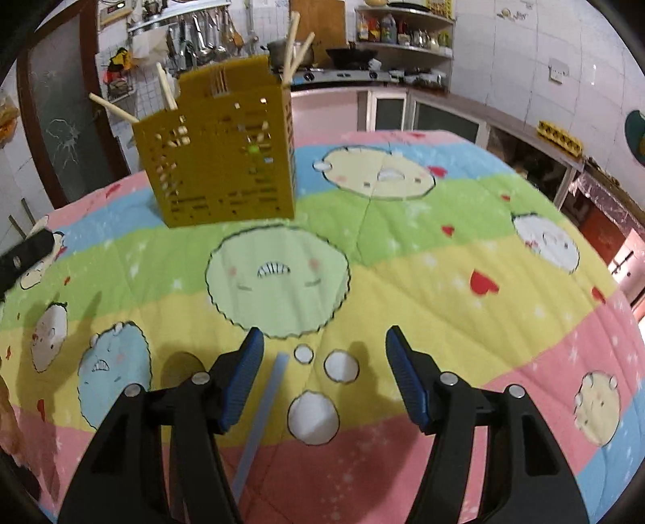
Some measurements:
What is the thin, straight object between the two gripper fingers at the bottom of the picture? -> A pale blue stick
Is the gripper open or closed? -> The gripper is open.
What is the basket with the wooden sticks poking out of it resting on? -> It is resting on a colourful cloth with cartoon faces.
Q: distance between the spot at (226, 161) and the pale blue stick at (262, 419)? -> 204 millimeters
